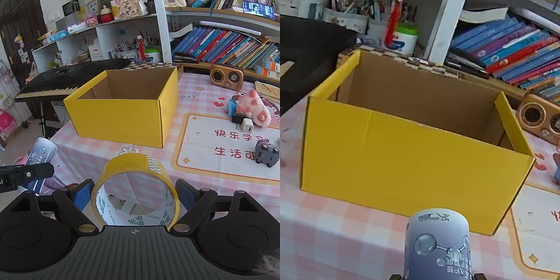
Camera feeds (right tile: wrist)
Query: Estimate depth: the point at [319, 276]. Measure in cm.
Result: 34.8 cm
Query: Estimate depth: the point at [389, 45]. Measure in cm.
Result: 86.3 cm
Query: Estimate depth: the point at [380, 114]. Measure in cm.
Result: 30.5 cm
Query: Estimate depth: the point at [457, 107]. Measure in cm.
Result: 51.5 cm
Query: Estimate depth: the point at [361, 52]. Measure in cm.
Result: 48.5 cm
